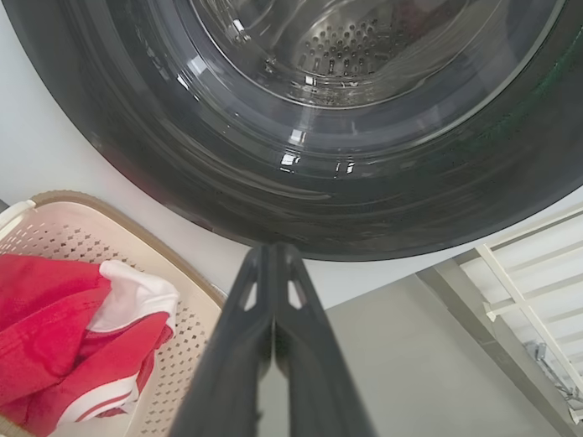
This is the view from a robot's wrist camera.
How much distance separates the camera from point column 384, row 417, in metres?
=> 1.051
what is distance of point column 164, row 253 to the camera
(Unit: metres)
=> 0.490
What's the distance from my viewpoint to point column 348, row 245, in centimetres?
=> 41.0
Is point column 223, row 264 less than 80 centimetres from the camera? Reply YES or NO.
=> YES
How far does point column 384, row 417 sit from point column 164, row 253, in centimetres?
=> 82.8
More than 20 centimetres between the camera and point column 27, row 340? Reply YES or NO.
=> YES
